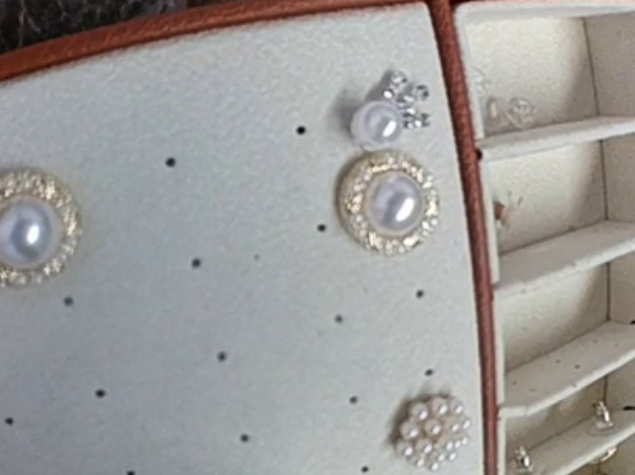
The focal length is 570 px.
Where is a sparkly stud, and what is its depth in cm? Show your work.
Location: (389, 198)
Edges: (353, 237), (423, 167)
Size in pixels = sqrt((423 - 353)^2 + (237 - 167)^2) = 99 px
Actual size: about 1.5 cm
Depth = focal length * actual size / size in pixels = 570 * 1.5 / 99 = 8.6 cm
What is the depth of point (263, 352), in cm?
8.4
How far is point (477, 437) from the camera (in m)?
0.100
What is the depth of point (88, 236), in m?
0.074
